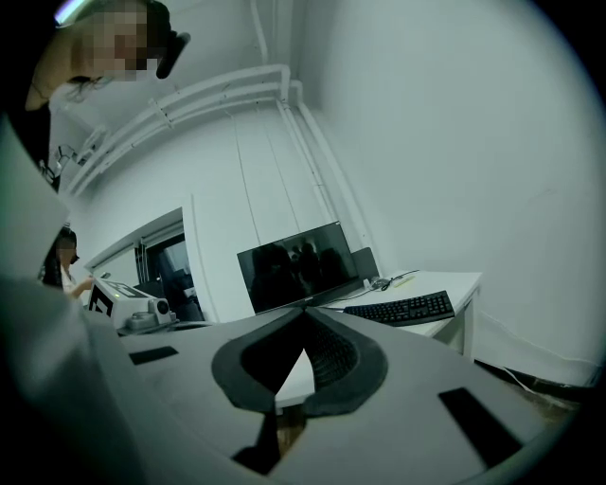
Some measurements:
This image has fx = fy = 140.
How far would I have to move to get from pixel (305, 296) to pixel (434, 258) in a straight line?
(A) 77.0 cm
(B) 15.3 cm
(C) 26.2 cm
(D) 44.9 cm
(A) 77.0 cm
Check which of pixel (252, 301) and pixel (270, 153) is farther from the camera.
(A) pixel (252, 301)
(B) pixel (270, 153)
(B) pixel (270, 153)
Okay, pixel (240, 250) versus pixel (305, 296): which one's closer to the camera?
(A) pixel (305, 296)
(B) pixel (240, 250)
(A) pixel (305, 296)
